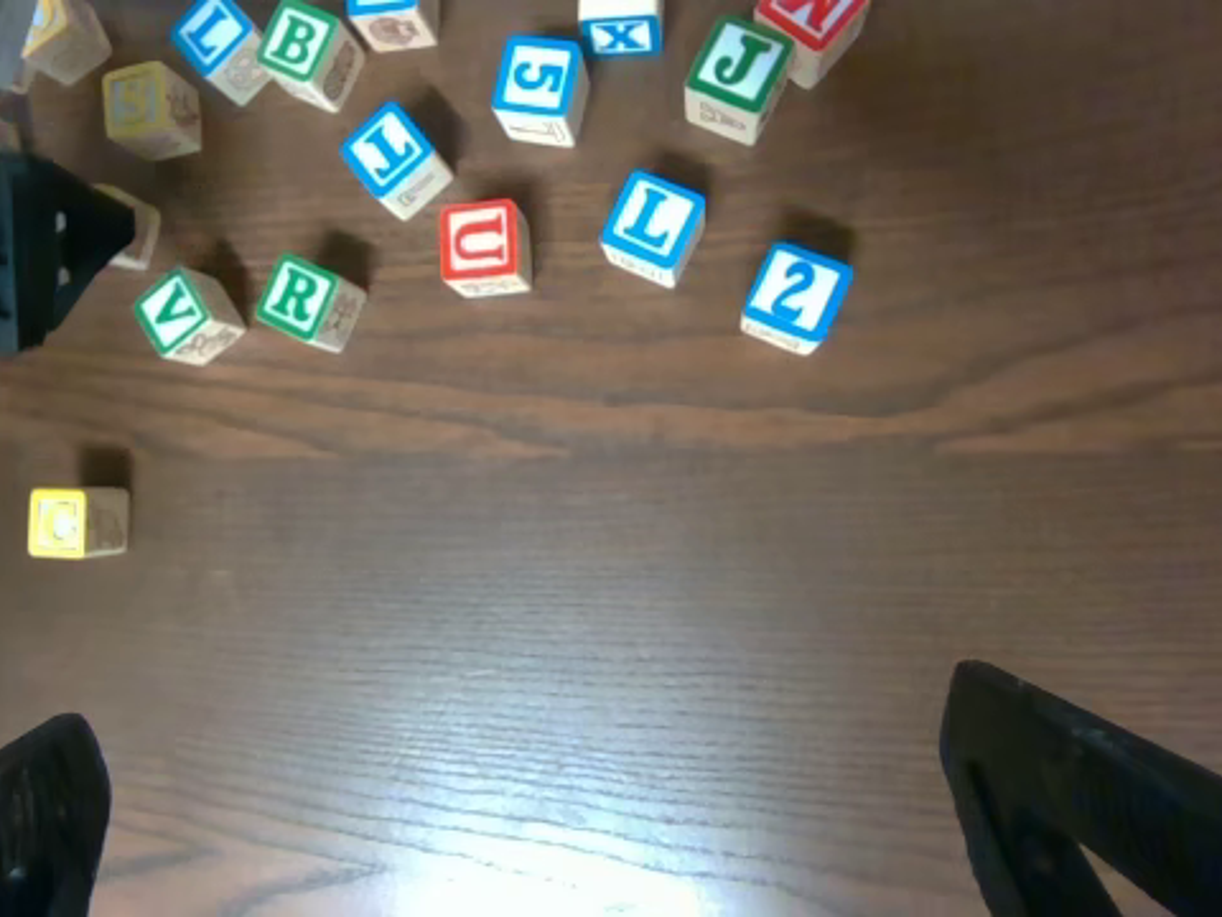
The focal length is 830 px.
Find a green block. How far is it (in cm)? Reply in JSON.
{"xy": [301, 291], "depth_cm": 33.9}
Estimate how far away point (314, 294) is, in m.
0.338
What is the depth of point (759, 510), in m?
0.322
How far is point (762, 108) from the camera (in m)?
0.297
